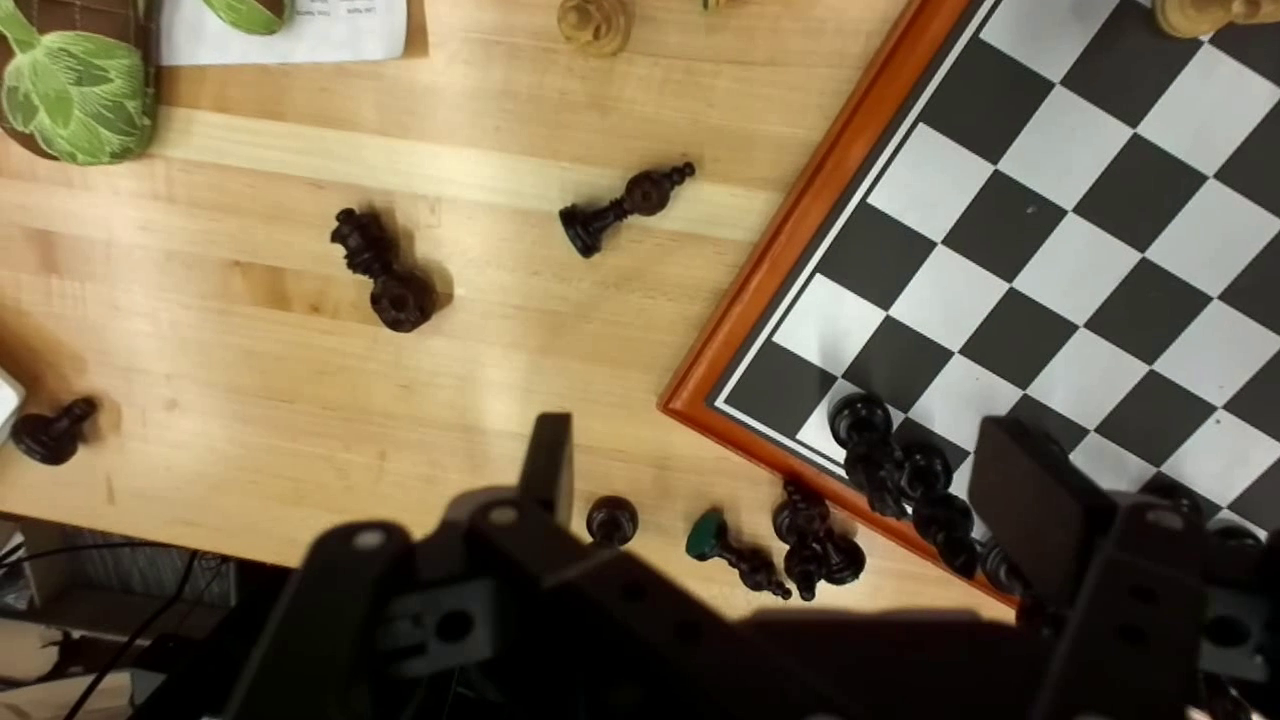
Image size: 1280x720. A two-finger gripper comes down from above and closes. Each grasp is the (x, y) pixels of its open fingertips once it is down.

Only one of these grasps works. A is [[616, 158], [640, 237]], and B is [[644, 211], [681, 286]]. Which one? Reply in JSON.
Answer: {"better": "A", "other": "finger_hits_object"}

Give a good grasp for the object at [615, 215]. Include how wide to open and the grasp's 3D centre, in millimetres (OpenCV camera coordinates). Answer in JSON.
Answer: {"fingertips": [[615, 158], [650, 238]], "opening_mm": 42, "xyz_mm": [-4, -80, 360]}

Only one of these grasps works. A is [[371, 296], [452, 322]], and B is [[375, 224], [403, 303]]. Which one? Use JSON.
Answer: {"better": "A", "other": "too_narrow"}

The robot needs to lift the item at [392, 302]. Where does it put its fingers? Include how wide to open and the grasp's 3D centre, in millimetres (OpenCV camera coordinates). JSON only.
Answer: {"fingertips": [[359, 283], [421, 244]], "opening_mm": 44, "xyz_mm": [-133, -51, 389]}

